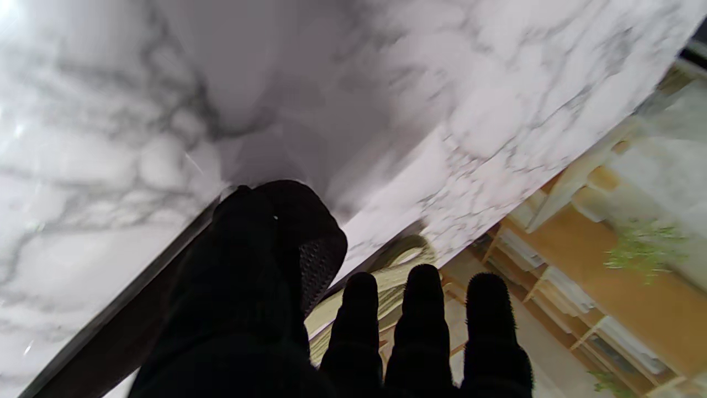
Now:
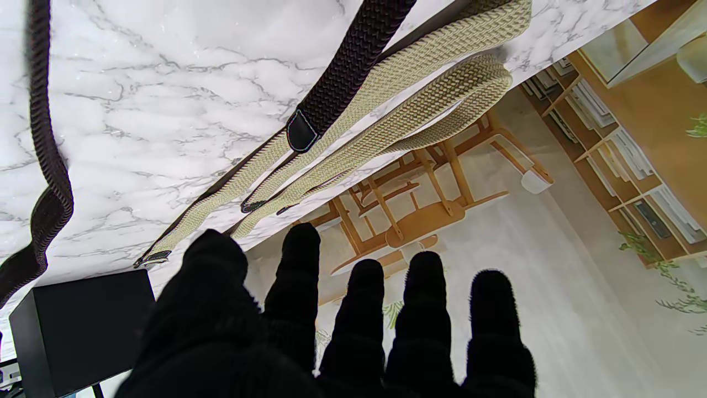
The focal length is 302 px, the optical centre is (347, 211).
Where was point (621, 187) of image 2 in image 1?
[571, 322]
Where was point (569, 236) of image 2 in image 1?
[544, 383]
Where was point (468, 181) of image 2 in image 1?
hidden
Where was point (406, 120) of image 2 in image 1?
hidden
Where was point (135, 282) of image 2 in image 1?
out of view
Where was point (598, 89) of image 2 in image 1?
[521, 234]
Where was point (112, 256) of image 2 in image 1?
out of view
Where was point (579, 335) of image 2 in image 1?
out of view
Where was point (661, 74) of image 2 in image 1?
[566, 218]
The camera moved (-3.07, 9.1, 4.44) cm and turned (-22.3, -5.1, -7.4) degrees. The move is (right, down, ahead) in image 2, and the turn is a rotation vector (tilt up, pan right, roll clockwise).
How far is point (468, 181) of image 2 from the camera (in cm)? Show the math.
In image 1: hidden, so can't triangulate
Depth by eye ≈ 64.5 cm
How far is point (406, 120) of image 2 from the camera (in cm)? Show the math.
In image 1: hidden, so can't triangulate
Depth by eye ≈ 34.1 cm
